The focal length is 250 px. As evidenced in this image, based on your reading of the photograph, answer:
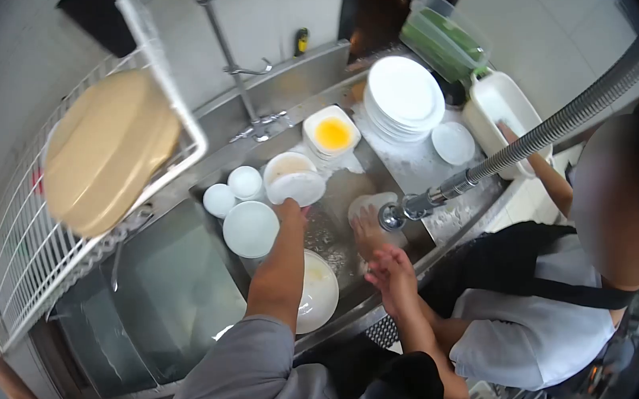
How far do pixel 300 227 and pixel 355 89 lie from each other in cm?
49.5

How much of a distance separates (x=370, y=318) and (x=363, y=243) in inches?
8.01

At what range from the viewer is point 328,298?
630 mm

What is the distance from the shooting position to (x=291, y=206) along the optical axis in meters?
0.648

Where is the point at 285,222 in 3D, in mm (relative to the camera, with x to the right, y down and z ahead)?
(-83, 58, 600)

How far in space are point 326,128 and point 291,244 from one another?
1.354ft

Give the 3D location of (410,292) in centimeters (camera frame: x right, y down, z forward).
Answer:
(16.6, 16.9, 40.2)

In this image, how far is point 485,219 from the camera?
639 millimetres

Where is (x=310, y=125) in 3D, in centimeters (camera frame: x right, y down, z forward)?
(-2.8, -22.8, 73.2)

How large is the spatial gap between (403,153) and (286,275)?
510mm

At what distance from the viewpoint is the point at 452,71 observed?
753 millimetres

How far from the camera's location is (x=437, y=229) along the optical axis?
2.297 feet

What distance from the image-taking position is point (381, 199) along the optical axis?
2.279 feet

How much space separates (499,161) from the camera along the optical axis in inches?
7.39

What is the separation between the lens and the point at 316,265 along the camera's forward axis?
2.241 ft

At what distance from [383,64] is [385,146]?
24.8 centimetres

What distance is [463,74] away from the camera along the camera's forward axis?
74.2 cm

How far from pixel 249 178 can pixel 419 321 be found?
2.105ft
